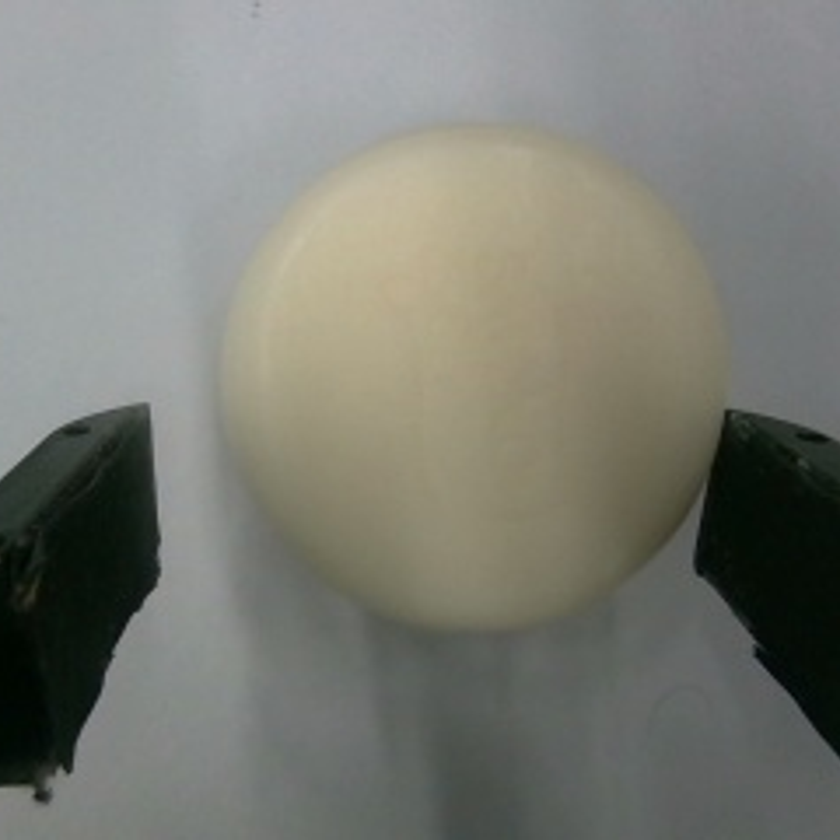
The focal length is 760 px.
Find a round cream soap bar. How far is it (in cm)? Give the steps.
Pixel: (474, 383)
Endpoints: (301, 552), (657, 196)
Span in the image = sqrt((657 - 301)^2 + (552 - 196)^2) = 503 px
Physical span: about 6.2 cm
Depth = focal length * physical span / span in the image = 760 * 6.2 / 503 = 9.4 cm
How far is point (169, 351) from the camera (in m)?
0.13
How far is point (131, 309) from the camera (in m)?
0.13
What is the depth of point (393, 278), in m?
0.09
